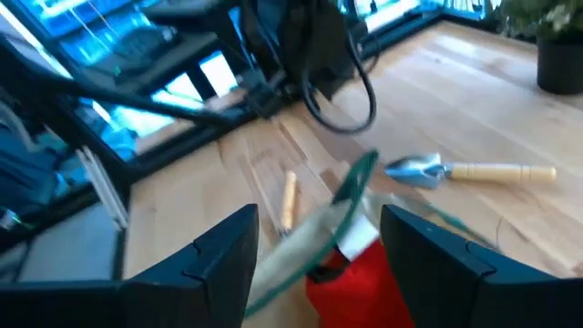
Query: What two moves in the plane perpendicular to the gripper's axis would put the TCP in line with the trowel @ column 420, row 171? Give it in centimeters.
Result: right 14.2 and down 8.3
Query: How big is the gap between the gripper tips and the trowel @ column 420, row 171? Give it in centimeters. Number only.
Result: 29.5
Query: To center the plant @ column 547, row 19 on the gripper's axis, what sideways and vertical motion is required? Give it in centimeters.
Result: right 24.0 and up 8.8
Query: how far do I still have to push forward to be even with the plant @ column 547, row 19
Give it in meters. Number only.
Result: 0.230
